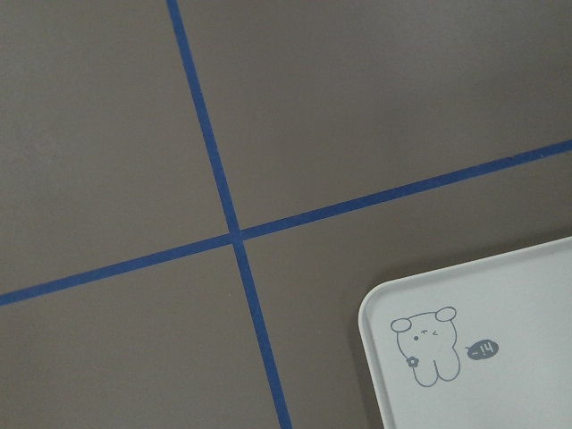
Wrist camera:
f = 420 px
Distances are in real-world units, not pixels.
How much is the distance from point (182, 310) to point (251, 63)? No need to be exact. Don't use digits. two hundred thirty-nine millimetres
Along the viewing direction, how far away is point (109, 366)? No need to be exact. Don't use digits. three hundred seventy millimetres
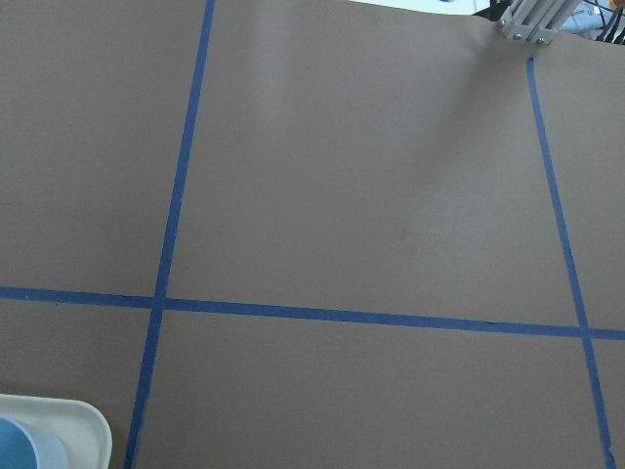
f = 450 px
How much is the distance from point (18, 35) to point (617, 99)? No need to be exact. Don't use digits. seven hundred one millimetres
Along the viewing direction, how far away is point (500, 166)? No need to be exact. Don't use digits. five hundred millimetres
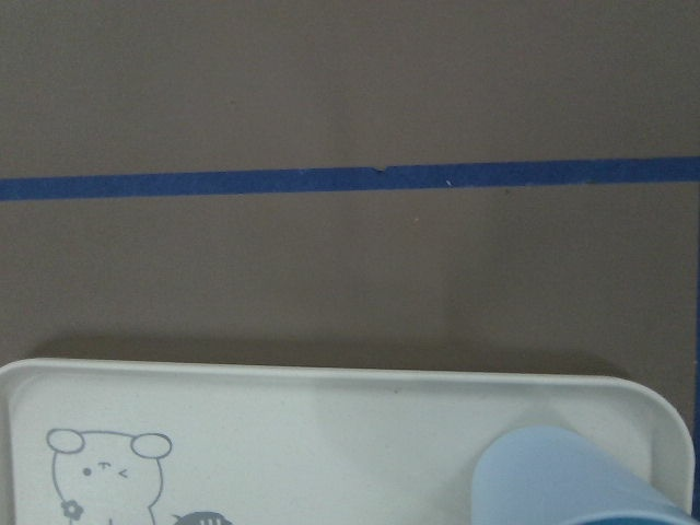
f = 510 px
How much is the distance from point (652, 282) to point (621, 314)? No need to be exact. Don't use digits. eighteen millimetres
Along the viewing direction, how far away is point (159, 353)? No need to be exact. Don't use digits. two hundred twenty-eight millimetres
